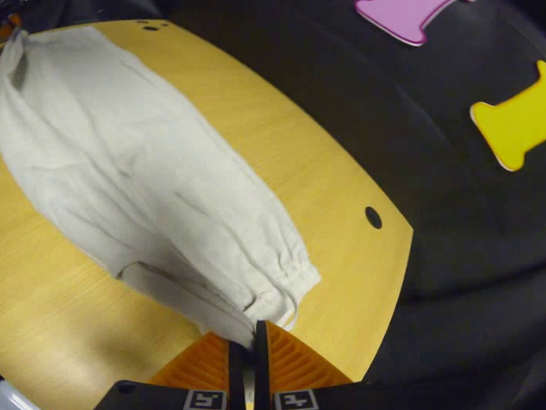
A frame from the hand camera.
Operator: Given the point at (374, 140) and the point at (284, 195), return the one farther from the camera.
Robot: the point at (374, 140)
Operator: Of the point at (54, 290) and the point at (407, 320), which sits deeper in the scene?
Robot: the point at (407, 320)
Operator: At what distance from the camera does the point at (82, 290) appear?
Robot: 15.6 centimeters
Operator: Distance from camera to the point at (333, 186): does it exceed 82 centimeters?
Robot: no
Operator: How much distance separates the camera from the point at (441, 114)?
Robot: 38.5 centimeters
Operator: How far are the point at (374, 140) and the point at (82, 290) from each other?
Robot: 57.2 centimeters
